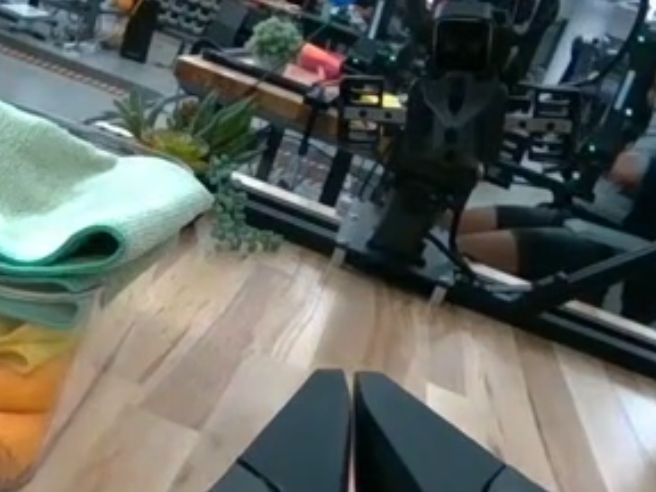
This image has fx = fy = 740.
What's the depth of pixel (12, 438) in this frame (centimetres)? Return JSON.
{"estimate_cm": 31.0}
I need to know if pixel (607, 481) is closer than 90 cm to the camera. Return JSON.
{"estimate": true}
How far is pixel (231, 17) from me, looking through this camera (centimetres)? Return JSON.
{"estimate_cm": 493.7}
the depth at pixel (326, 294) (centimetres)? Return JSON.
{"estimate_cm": 67.8}
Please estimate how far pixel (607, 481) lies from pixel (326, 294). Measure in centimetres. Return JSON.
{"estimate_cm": 27.9}
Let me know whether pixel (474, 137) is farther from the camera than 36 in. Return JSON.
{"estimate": false}
